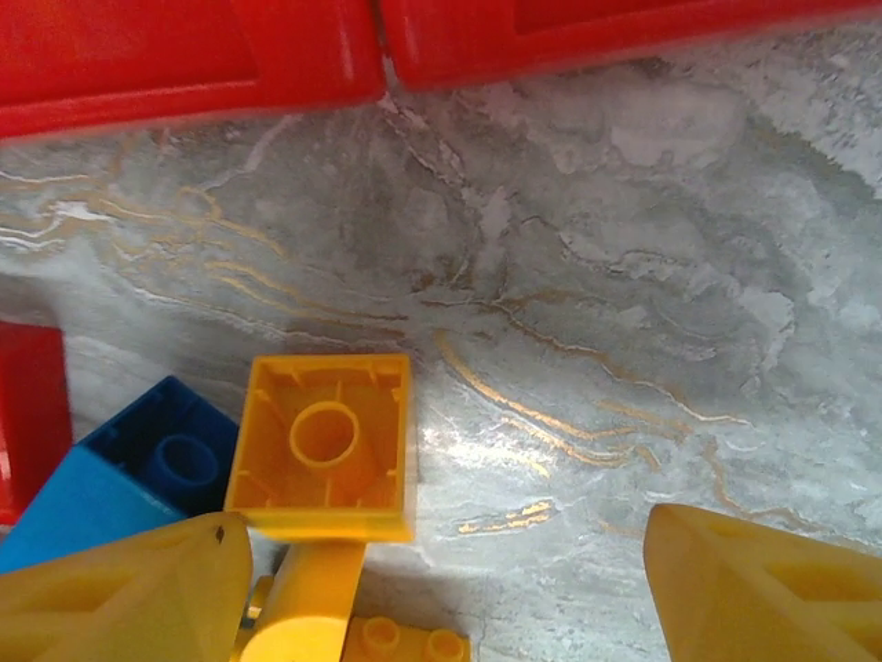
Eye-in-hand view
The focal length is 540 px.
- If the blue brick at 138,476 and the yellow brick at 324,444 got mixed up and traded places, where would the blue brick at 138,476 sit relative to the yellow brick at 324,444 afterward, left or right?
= right
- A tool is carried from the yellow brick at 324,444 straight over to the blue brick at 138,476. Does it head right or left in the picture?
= left
